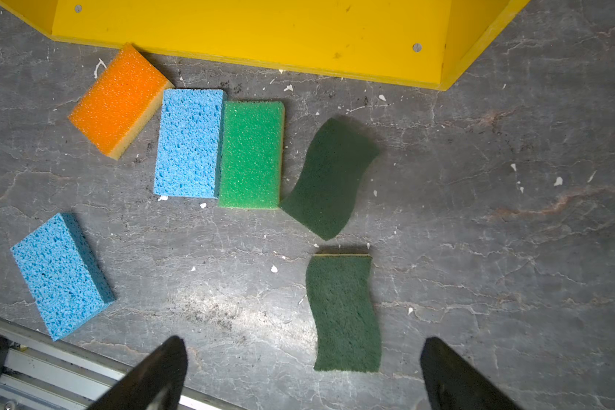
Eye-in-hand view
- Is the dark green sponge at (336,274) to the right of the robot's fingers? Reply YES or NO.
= YES
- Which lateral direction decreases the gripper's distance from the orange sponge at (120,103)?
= left
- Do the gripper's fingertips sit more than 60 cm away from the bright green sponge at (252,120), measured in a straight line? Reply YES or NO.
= NO
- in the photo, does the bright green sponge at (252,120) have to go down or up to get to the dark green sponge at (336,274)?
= down
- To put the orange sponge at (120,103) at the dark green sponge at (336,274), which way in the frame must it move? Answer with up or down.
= down
